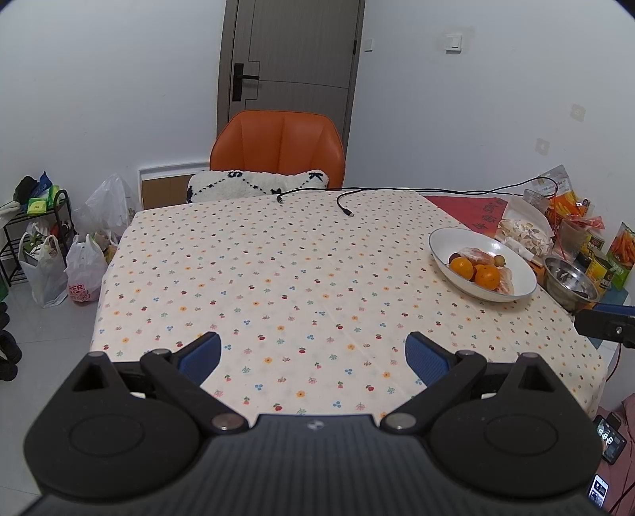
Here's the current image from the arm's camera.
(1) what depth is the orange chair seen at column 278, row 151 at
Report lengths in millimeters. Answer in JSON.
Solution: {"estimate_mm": 1037}
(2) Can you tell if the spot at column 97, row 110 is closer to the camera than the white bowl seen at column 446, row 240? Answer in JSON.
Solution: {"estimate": false}
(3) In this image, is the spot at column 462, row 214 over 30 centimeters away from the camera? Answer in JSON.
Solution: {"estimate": true}
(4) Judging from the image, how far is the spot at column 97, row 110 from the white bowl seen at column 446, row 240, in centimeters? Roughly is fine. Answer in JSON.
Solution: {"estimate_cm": 183}
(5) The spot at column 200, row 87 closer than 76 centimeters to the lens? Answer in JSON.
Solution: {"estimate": false}
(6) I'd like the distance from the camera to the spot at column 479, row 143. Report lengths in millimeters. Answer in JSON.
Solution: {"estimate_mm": 1019}
